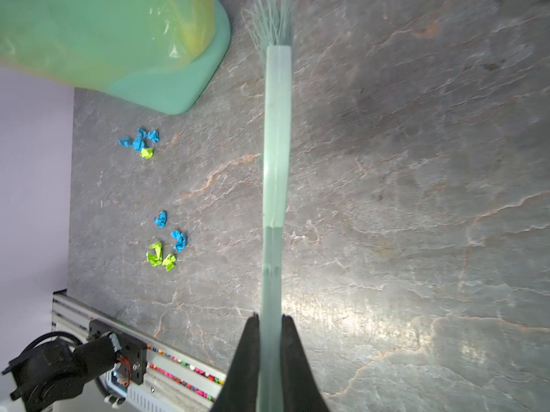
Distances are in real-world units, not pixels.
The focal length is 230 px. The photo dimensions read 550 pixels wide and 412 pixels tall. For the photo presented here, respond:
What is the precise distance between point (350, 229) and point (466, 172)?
117mm

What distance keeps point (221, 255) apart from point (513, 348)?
0.322 meters

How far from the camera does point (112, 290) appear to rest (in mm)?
500

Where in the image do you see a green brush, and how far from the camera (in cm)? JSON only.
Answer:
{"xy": [277, 142], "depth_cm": 8.4}

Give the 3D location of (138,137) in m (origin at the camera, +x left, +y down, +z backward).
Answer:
(0.266, -0.125, -0.438)

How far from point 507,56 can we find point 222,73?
332 mm

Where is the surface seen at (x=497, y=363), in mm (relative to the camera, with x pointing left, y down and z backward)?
(-192, 128, -211)

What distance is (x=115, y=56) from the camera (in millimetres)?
247

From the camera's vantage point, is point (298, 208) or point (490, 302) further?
point (298, 208)

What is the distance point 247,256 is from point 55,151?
642 millimetres

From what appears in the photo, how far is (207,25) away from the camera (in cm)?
28.3

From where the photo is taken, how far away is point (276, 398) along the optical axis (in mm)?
75

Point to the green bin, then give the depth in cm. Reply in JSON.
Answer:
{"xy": [113, 43], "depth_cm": 23.6}

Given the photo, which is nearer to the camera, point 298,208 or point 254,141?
point 298,208

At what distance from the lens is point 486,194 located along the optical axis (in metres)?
0.214

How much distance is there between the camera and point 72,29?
0.208 meters

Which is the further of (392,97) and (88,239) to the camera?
(88,239)

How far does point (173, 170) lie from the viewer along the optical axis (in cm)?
40.8

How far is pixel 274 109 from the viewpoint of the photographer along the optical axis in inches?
3.30
